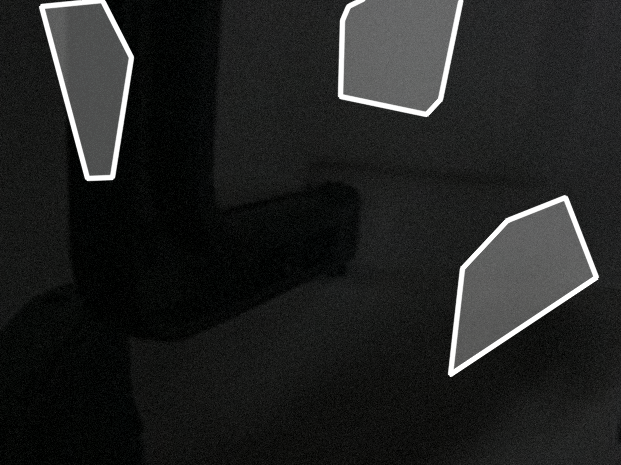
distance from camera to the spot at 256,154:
11 cm
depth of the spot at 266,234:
8 cm
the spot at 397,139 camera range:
11 cm
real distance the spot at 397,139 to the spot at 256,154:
2 cm
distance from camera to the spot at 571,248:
11 cm
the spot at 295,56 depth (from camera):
10 cm
